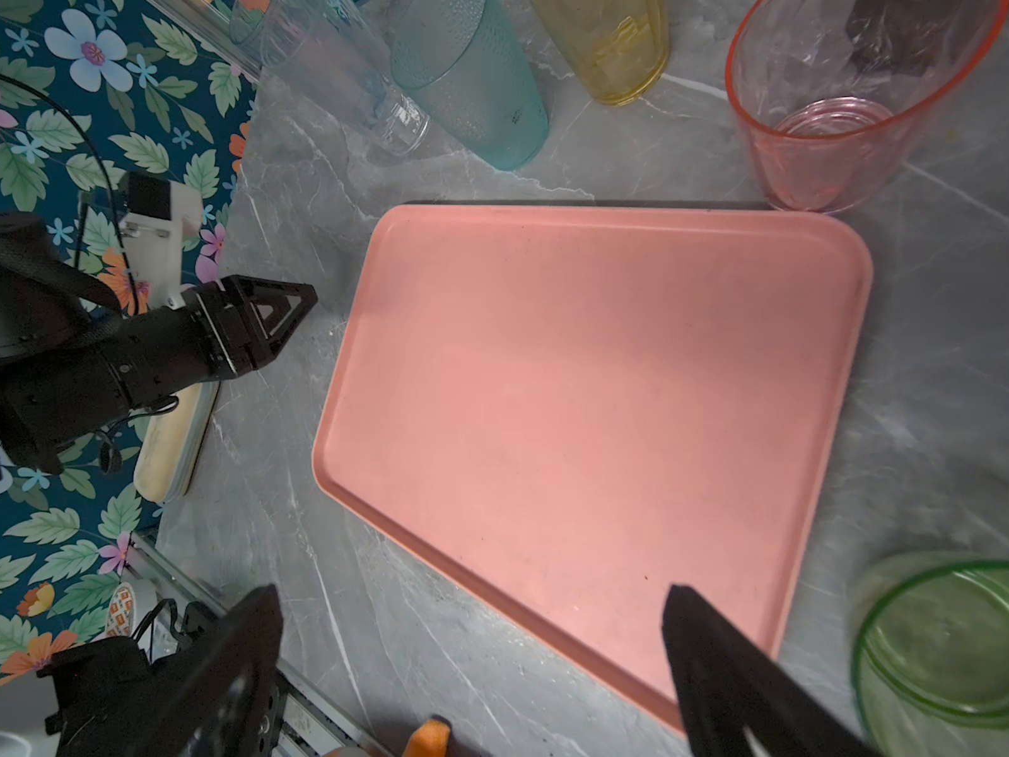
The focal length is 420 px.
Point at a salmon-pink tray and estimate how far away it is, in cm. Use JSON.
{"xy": [589, 380], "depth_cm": 29.1}
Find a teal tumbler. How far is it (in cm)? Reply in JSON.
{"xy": [460, 67], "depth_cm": 25.6}
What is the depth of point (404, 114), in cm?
44.5
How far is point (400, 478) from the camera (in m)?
0.37
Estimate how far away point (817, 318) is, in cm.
22.6
